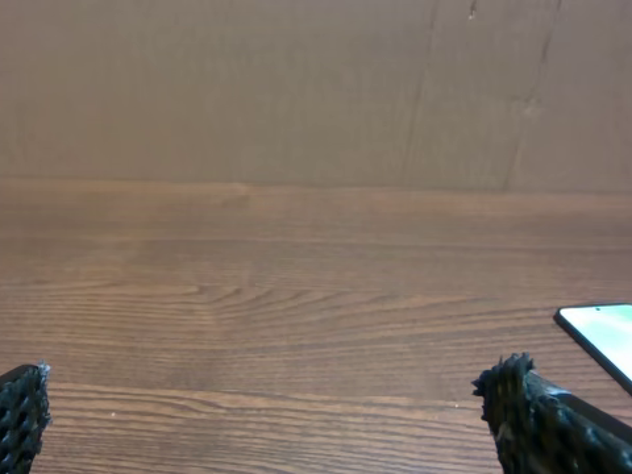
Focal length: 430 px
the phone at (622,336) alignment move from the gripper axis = 29.3 centimetres to the right / 14.8 centimetres down.
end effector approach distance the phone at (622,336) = 20.0 centimetres.
